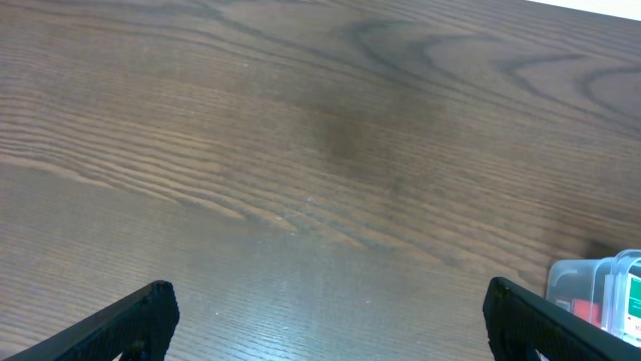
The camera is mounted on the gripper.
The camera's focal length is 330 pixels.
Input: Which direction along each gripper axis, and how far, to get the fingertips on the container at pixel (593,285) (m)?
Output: right: 0.250 m; down: 0.145 m; forward: 0.154 m
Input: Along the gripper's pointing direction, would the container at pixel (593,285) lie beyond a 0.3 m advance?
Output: no
